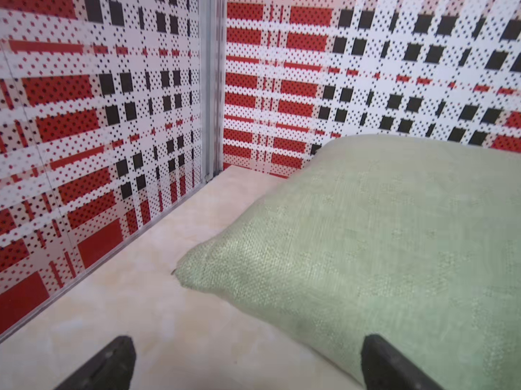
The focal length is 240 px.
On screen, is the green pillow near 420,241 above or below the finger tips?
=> In the picture, the green pillow near 420,241 is above the finger tips.
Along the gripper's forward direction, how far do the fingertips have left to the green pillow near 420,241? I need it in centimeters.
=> 6.4 centimeters forward.
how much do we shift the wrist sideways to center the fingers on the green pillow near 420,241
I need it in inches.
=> About 4.3 inches to the right.
